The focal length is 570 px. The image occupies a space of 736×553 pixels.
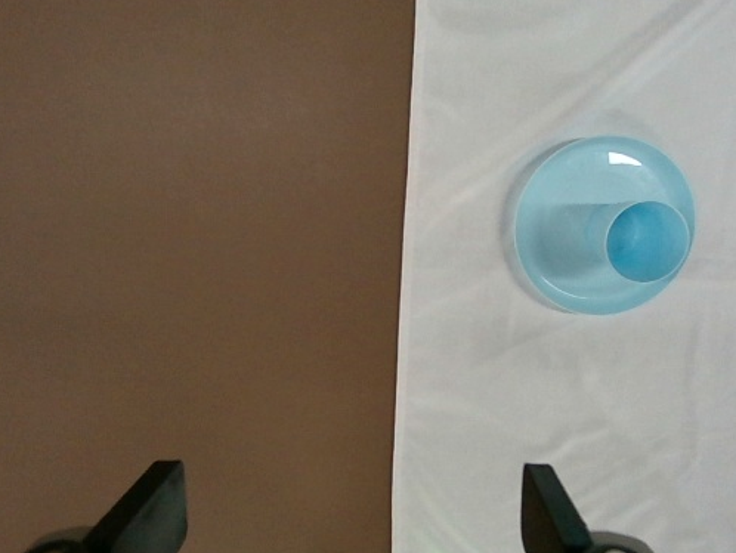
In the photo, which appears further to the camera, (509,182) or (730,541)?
(730,541)

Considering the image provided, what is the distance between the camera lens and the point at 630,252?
0.556m

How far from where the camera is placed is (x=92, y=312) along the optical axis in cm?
64.7

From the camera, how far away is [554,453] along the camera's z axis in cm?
64.4

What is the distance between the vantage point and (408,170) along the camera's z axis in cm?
59.2

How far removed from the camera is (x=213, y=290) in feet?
2.075

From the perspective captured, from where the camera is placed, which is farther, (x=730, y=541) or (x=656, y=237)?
(x=730, y=541)

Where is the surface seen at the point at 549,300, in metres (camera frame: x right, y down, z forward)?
(0.194, 0.026, 0.607)

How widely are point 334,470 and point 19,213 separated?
1.475 ft

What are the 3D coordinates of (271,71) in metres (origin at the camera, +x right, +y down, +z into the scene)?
(-0.098, -0.207, 0.583)

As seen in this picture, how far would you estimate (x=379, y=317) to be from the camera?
62.6 centimetres

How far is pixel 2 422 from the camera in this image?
2.234 ft

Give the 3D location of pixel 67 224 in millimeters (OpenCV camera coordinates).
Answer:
(-325, -57, 629)

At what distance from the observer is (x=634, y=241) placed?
0.555 metres

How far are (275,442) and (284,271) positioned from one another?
0.202m

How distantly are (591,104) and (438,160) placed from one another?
16.3 centimetres

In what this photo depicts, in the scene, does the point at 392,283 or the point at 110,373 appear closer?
the point at 392,283

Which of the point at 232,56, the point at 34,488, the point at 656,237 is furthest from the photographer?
the point at 34,488

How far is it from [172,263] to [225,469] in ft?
0.815

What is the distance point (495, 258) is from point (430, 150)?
132mm

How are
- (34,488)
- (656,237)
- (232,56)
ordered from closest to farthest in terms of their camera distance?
(656,237) < (232,56) < (34,488)

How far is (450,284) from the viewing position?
0.612 meters

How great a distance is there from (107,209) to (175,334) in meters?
0.153
